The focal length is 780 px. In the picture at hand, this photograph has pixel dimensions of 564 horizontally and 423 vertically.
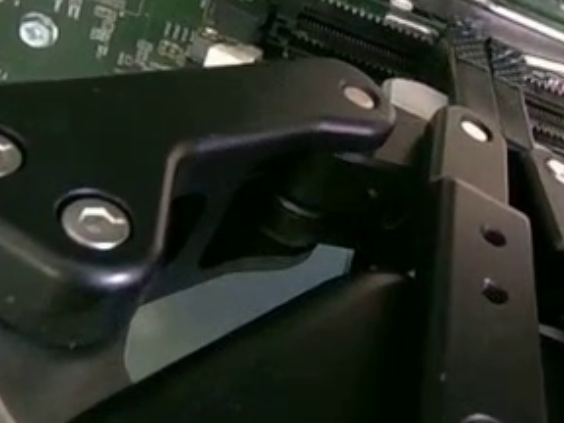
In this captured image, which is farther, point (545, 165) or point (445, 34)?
point (445, 34)

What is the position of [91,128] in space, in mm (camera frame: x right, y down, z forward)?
(-20, -9, 86)

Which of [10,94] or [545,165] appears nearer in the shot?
[10,94]

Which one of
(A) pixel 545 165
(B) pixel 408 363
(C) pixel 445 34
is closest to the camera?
(B) pixel 408 363

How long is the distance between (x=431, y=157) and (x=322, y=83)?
19 millimetres

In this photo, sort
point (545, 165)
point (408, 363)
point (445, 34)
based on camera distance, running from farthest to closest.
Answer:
1. point (445, 34)
2. point (545, 165)
3. point (408, 363)

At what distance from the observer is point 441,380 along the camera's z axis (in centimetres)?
6.9

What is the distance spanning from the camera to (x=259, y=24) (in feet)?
0.469

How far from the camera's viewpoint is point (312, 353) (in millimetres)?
77

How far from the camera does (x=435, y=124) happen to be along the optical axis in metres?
0.115

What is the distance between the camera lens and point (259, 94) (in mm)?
102

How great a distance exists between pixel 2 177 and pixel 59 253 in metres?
0.011

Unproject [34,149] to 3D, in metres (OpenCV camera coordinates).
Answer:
(-0.024, -0.006, 0.081)

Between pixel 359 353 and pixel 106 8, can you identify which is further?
pixel 106 8

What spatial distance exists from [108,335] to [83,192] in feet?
0.045

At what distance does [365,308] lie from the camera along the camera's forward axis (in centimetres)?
8.5

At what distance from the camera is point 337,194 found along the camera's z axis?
109mm

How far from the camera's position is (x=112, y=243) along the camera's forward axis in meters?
0.074

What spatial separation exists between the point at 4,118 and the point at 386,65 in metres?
0.091

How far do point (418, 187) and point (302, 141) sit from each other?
1.8cm

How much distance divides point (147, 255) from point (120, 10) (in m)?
0.101

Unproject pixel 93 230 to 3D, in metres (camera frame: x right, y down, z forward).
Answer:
(-0.017, 0.001, 0.075)

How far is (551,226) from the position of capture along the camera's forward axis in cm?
10.5
